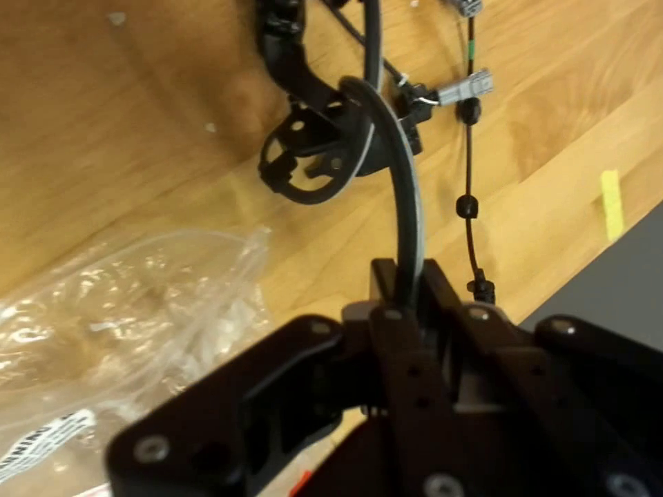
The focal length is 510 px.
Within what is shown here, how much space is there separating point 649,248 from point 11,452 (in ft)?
3.149

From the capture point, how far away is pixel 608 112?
48.6 centimetres

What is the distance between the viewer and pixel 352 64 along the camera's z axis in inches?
13.32

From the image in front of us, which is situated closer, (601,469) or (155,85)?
(601,469)

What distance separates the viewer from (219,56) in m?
0.295

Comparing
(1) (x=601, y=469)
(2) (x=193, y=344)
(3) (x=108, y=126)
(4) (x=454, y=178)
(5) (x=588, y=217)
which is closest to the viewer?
(1) (x=601, y=469)

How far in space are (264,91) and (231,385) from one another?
0.822 ft

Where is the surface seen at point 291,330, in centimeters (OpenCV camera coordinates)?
(-0.9, 1.9, 11.8)

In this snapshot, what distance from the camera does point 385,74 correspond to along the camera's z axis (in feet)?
1.152

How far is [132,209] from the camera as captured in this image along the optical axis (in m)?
0.296

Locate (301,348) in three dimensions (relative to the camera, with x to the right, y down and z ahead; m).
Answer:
(-0.007, 0.022, 0.111)

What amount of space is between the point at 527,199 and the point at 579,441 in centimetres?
42.2

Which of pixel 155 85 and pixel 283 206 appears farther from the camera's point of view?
pixel 283 206

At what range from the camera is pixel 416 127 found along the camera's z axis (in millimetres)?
376

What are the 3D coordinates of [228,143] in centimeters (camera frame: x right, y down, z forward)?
(-6.4, -6.5, 31.3)

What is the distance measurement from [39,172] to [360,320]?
0.719 ft

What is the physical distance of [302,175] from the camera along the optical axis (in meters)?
0.342

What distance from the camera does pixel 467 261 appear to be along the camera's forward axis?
1.490 ft

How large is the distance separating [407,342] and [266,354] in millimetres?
31

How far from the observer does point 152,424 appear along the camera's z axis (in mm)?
88

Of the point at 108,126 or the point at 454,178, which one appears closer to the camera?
the point at 108,126

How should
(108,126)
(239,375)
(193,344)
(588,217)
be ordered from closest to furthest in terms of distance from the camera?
1. (239,375)
2. (108,126)
3. (193,344)
4. (588,217)
